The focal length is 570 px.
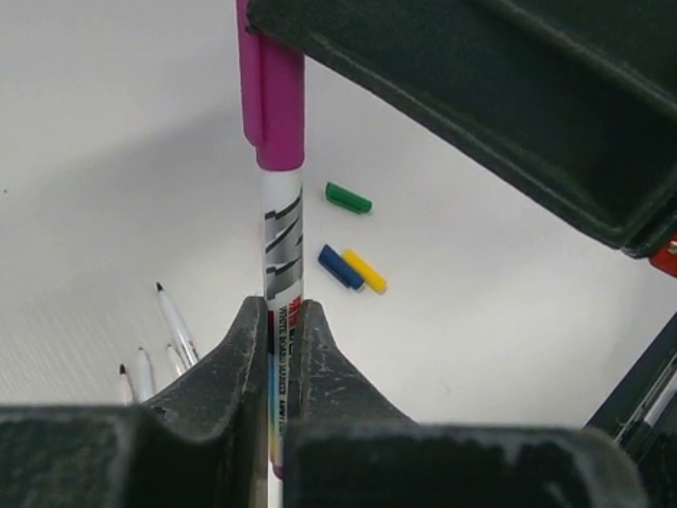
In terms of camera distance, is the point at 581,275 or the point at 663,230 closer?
the point at 663,230

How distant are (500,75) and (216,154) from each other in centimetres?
36.6

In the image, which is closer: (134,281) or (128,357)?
(128,357)

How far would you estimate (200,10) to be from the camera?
51.3 cm

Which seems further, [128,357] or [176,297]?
[176,297]

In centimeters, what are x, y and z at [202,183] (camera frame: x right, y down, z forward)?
(-10.2, -5.3, 42.0)

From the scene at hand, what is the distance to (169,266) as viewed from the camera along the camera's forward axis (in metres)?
0.37

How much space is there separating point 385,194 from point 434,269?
80 millimetres

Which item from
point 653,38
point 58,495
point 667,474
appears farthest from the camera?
point 667,474

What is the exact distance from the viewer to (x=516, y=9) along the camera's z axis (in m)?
0.09

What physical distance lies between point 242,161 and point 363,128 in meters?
0.14

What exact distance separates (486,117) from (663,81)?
0.03 meters

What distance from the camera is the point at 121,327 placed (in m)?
0.34

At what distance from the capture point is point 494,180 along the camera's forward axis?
23.35 inches

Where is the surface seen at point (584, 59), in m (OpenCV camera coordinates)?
(0.040, -0.032, 0.093)

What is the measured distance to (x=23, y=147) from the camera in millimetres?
366

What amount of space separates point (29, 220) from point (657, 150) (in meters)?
0.35

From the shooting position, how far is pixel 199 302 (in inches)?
14.59

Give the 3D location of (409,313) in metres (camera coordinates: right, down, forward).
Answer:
(0.056, 0.047, 0.451)

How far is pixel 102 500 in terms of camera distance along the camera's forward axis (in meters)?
0.03

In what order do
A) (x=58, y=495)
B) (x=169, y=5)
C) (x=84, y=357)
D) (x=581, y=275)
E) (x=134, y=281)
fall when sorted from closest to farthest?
(x=58, y=495), (x=84, y=357), (x=134, y=281), (x=169, y=5), (x=581, y=275)

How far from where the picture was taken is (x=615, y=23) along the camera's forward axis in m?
0.09

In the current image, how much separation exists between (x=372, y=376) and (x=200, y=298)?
13.3 cm
